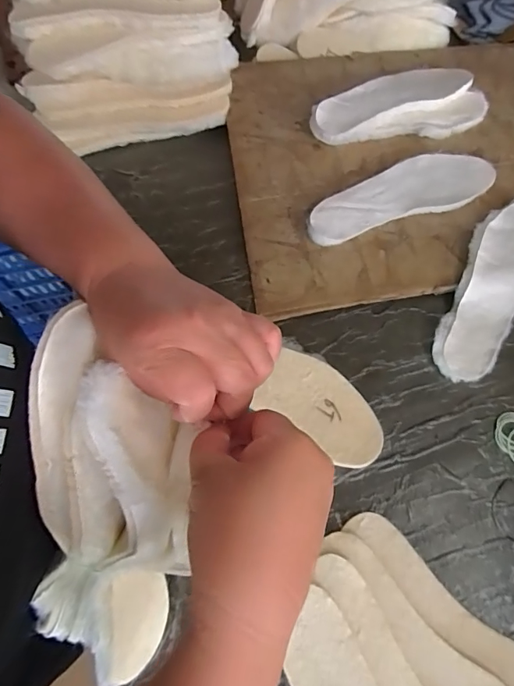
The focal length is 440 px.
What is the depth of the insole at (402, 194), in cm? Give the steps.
Opposite edges: (307, 224), (494, 168)
True size ≈ 27.8 cm
Size in pixels = √((494 - 307)² + (224 - 168)²) = 195 px
Depth = focal length × true size / size in pixels = 440 × 27.8 / 195 = 62.7 cm
